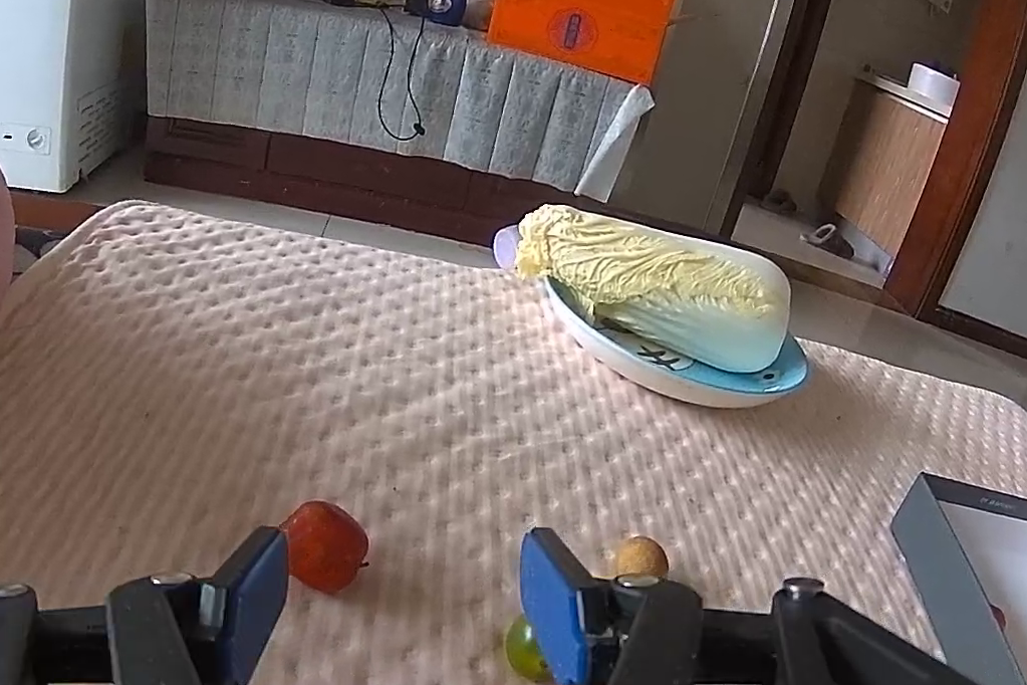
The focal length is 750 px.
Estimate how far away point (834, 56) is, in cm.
290.8
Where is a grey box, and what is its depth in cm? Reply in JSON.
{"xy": [956, 595], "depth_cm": 29.6}
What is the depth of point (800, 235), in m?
2.858
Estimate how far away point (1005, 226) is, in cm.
210.2
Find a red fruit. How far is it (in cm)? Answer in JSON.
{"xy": [325, 546], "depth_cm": 26.5}
